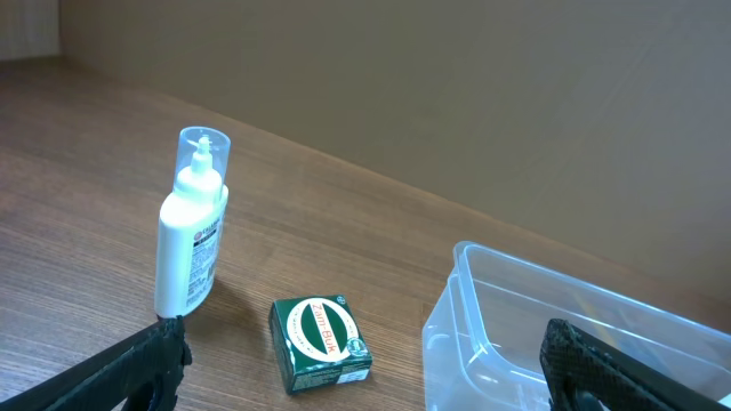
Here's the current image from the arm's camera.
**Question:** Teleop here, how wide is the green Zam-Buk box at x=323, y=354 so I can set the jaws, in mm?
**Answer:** approximately 64 mm

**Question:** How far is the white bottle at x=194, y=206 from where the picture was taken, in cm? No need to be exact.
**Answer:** approximately 23 cm

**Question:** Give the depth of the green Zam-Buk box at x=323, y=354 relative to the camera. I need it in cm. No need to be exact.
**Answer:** approximately 26 cm

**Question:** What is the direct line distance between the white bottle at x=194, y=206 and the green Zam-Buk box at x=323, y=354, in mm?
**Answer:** approximately 132 mm

